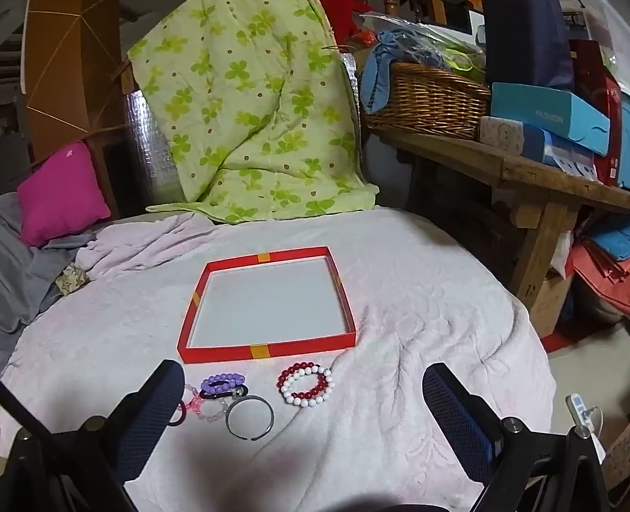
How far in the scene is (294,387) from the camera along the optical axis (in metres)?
0.348

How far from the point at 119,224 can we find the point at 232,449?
916 mm

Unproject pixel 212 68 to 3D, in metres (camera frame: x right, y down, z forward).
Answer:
(-0.391, -0.750, 0.909)

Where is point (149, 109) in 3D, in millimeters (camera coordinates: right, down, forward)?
(-705, -659, 987)

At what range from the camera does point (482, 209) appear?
0.813 m

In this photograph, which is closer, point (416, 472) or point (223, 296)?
point (416, 472)

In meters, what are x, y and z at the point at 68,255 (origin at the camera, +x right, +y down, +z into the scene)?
(-0.811, -0.022, 0.690)

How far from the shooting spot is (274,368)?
1.241 ft

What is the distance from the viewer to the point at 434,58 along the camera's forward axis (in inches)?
22.96

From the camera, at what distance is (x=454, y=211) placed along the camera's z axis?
1051 millimetres

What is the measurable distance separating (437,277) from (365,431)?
1.169 feet

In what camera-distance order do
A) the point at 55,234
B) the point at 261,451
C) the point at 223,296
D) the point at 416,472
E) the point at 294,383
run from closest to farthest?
the point at 416,472
the point at 261,451
the point at 294,383
the point at 223,296
the point at 55,234

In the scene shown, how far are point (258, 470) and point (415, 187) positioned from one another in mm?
1244

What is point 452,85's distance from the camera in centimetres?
64.4

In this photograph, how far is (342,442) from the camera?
0.280 metres

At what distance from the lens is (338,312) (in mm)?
471

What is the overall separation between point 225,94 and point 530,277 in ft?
3.788

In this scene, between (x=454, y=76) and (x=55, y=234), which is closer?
(x=454, y=76)

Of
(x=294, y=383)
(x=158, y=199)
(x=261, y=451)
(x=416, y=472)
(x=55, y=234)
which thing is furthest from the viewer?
(x=158, y=199)

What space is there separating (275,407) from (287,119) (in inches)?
40.09

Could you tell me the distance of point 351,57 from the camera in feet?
3.064

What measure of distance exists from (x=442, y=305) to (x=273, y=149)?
0.845m

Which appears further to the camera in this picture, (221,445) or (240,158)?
(240,158)
